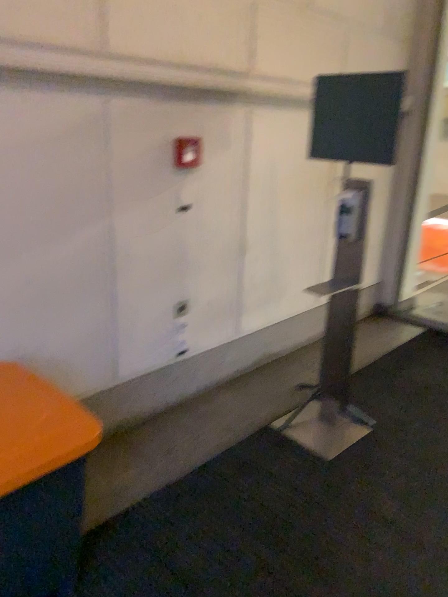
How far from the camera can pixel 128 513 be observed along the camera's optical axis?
6.82 ft

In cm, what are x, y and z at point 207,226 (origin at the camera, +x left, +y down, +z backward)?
(9, -36, -274)

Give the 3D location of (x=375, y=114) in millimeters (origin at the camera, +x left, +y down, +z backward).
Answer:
(-696, -811, -2262)

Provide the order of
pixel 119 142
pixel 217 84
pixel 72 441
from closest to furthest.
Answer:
pixel 72 441 → pixel 119 142 → pixel 217 84

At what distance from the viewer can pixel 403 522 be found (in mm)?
2100

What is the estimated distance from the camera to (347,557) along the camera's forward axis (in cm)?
192

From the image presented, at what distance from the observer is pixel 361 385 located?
10.7ft

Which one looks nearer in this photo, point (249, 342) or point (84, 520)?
point (84, 520)

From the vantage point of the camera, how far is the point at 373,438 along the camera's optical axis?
8.81ft

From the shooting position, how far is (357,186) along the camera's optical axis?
2.28 metres

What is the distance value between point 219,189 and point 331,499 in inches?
65.5

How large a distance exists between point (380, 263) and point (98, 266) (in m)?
2.83

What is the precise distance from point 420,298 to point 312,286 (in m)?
1.67

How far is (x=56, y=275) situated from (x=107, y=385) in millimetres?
675

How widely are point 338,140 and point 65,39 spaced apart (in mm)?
1296

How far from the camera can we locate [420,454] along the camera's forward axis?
2.56m

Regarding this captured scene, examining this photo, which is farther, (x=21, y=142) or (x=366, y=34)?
(x=366, y=34)

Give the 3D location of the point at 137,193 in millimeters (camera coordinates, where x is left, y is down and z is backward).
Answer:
(404, -466, -2344)

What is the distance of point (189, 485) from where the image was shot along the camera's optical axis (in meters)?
2.27

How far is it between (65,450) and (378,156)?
182 cm

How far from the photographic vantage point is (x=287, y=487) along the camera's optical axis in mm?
2289

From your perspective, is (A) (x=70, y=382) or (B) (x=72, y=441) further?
(A) (x=70, y=382)

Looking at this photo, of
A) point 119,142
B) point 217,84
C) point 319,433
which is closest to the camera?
point 119,142
